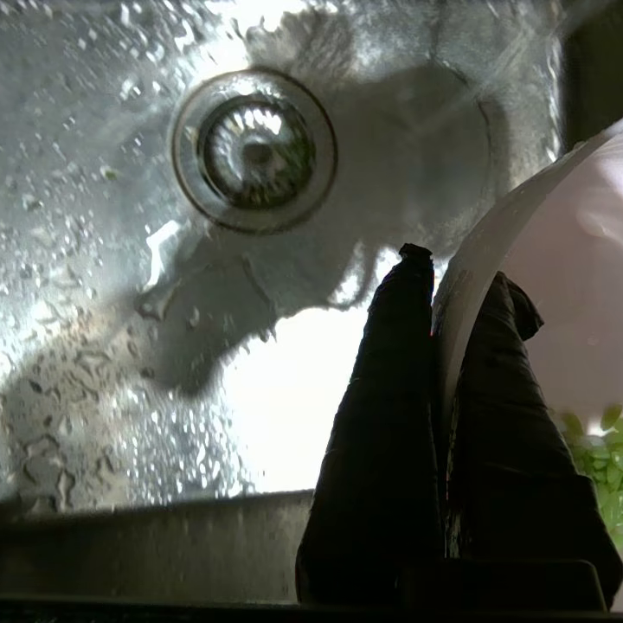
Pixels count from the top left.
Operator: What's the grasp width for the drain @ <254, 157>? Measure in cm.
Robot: 11.8 centimetres
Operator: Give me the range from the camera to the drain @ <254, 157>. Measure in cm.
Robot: 41.9 centimetres
